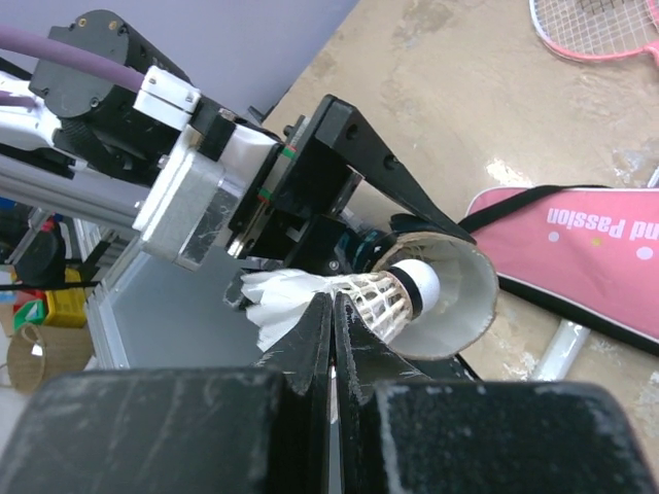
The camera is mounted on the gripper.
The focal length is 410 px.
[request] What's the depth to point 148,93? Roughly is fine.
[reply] 14 centimetres
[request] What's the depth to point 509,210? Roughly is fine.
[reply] 43 centimetres
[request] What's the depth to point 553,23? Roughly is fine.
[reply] 48 centimetres
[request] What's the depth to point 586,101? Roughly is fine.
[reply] 44 centimetres
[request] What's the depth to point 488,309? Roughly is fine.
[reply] 20 centimetres
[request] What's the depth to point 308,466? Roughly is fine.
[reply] 6 centimetres
